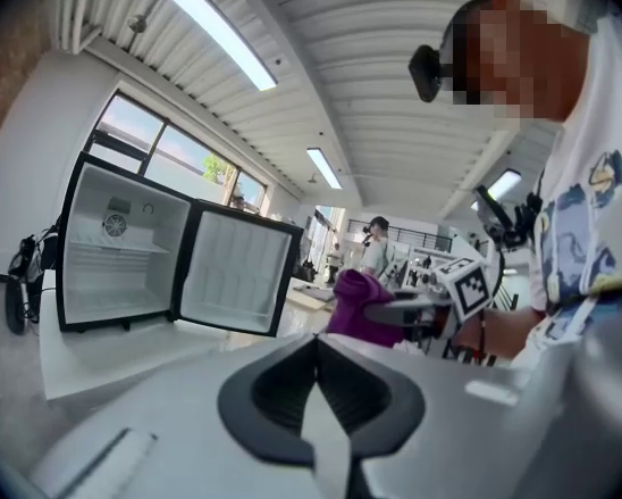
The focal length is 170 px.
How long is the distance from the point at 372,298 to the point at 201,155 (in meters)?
3.413

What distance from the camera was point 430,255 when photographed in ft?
10.381

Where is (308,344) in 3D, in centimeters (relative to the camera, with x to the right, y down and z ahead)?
(-0.2, 5.7, 9.3)

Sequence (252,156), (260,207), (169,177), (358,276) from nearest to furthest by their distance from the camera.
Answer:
1. (358,276)
2. (169,177)
3. (252,156)
4. (260,207)

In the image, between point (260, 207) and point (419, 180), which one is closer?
point (419, 180)

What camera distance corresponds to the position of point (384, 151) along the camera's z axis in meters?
2.141

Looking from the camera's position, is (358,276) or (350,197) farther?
(350,197)

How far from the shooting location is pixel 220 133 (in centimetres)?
227.3

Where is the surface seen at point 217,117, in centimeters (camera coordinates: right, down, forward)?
(-145.6, -205.4, 208.6)

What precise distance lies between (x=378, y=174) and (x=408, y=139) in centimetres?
101.7

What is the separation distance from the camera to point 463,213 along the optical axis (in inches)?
106.66

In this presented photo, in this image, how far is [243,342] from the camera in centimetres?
53.8

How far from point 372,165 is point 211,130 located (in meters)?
2.643

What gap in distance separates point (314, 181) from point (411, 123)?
1.883 meters

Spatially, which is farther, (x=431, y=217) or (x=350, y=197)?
(x=350, y=197)

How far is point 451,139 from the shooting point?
1435 mm

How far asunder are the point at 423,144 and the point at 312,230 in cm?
296.9

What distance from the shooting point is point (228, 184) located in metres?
3.118

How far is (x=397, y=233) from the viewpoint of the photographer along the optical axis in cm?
376.7

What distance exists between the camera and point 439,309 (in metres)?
0.189

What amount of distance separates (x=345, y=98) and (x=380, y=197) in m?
2.527

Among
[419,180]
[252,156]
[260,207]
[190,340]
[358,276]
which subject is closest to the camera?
[358,276]

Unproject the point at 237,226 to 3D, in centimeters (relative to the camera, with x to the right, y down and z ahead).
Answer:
(-25.6, -8.0, 56.9)
